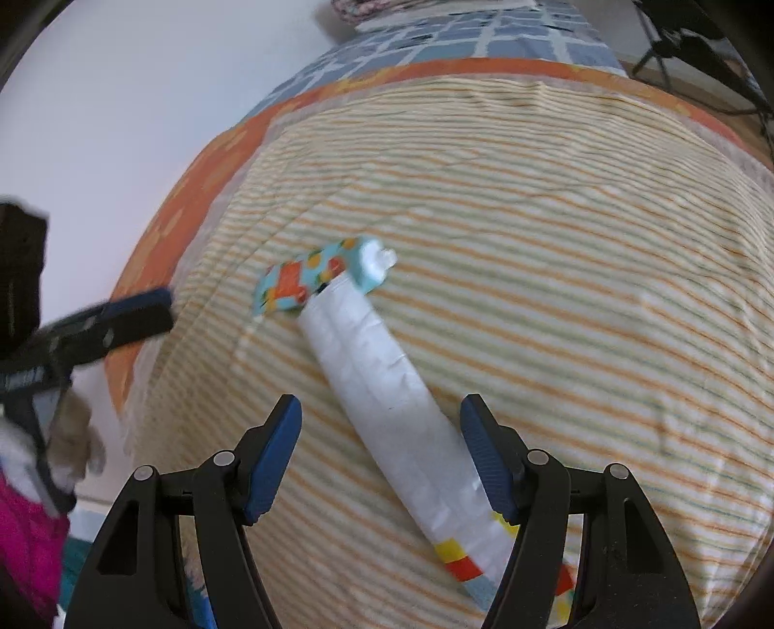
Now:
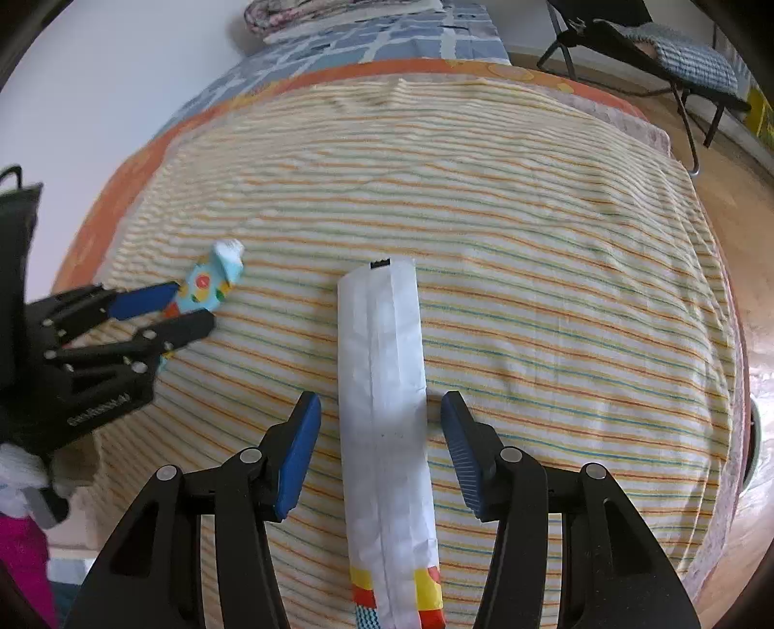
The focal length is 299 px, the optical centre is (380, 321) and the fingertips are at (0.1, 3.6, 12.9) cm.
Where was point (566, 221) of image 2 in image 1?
[714, 272]
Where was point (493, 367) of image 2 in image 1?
[653, 420]
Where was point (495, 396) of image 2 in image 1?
[651, 449]
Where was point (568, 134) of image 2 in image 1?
[701, 169]
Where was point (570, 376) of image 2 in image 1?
[705, 432]
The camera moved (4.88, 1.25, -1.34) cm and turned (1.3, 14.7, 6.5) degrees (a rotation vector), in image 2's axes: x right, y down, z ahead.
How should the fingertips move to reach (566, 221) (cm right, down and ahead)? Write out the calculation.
Match in image 1: (714, 272)
Lens distortion: too large to triangulate
Depth by eye ≈ 14.0 cm
Right of the camera ≈ 10.7 cm
Down from the camera ≈ -5.7 cm
Offset = (right, down, depth) - fingertips = (10.7, -5.7, 14.0) - (0.1, 3.6, 12.9) = (10.6, -9.3, 1.1) cm
Between the fingers? no
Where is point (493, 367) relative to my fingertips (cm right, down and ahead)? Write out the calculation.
Match in image 1: (653, 420)
Lens distortion: too large to triangulate
Depth by eye ≈ 12.3 cm
Right of the camera ≈ 4.9 cm
Down from the camera ≈ 2.0 cm
Offset = (right, down, depth) - fingertips = (4.9, 2.0, 12.3) - (0.1, 3.6, 12.9) = (4.8, -1.6, -0.6) cm
Between the fingers? maybe
